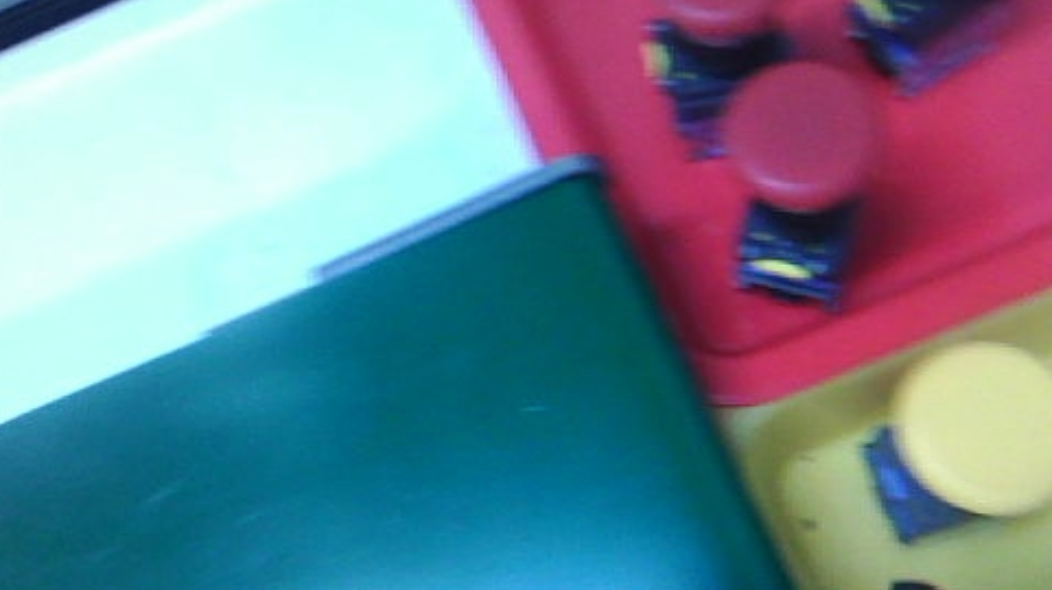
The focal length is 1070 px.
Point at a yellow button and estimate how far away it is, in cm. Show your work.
Location: (987, 422)
Opposite edges: (988, 341), (988, 514)
Span in the image = 514 − 341 = 173 px
Physical span ≈ 3.8 cm
Distance from the camera = focal length × physical span / span in the image = 1070 × 3.8 / 173 = 23.5 cm
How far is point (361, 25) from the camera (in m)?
0.382
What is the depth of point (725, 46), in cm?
28.5
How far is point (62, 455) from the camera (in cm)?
27.4
